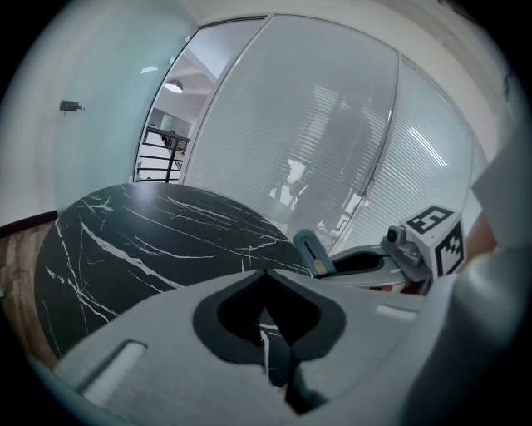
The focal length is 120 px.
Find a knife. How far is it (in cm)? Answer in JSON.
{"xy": [314, 252], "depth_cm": 14.1}
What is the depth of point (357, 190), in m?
0.608
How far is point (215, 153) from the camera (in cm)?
74.2
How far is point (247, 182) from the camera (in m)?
0.737
